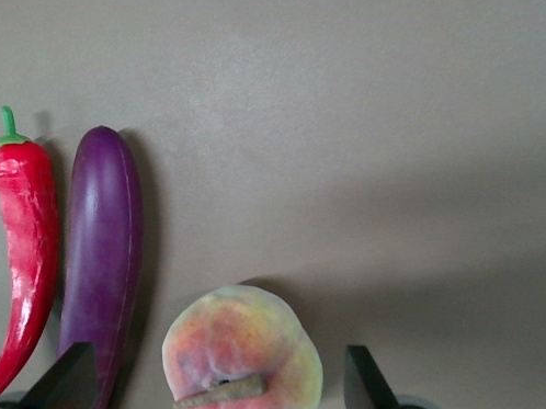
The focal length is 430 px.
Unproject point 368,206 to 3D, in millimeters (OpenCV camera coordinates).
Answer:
(51, 1, 229)

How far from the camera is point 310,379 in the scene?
0.193 meters

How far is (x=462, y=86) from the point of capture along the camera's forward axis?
0.698ft

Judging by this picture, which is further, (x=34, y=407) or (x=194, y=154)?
(x=194, y=154)

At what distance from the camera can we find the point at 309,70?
225 mm

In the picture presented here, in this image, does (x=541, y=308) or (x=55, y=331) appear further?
(x=55, y=331)

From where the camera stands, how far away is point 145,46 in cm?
23.9

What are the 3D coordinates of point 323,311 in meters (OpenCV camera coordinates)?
(0.028, 0.061, 0.242)

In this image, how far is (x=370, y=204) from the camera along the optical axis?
0.229 metres

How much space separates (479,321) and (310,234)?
0.099 meters

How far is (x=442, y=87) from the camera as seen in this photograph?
21.5 centimetres

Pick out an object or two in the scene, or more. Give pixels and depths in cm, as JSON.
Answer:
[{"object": "peach", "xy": [241, 368], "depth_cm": 18.5}]

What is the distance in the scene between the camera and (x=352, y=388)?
0.137 metres

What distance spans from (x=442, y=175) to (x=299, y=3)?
0.116 meters

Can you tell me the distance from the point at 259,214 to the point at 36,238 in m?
0.135

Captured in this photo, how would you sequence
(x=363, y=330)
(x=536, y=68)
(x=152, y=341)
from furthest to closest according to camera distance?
(x=152, y=341) → (x=363, y=330) → (x=536, y=68)

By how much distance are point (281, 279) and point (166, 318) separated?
3.09 inches

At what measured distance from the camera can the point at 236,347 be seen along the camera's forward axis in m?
0.187
